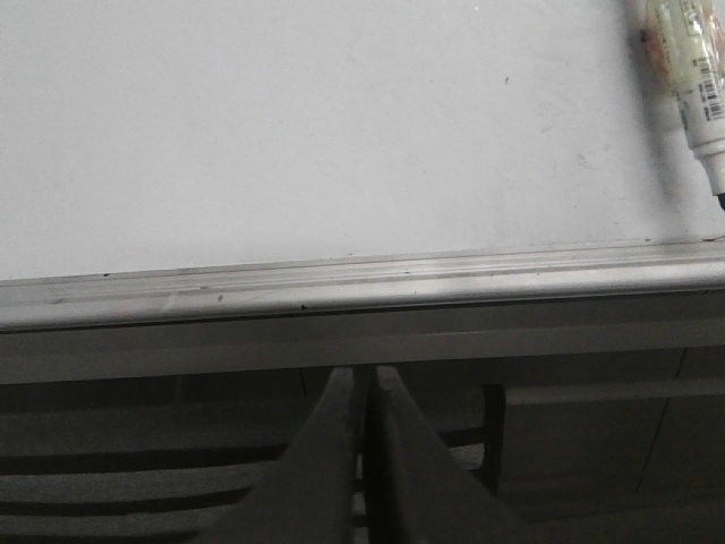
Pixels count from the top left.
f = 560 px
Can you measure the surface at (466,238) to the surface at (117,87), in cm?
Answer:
16.0 centimetres.
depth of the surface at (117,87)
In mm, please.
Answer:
239 millimetres.
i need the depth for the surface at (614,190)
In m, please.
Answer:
0.222 metres.
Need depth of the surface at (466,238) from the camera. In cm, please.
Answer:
22.6 centimetres.
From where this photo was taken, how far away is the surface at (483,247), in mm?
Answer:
226 millimetres.
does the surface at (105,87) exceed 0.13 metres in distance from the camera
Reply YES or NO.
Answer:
YES.
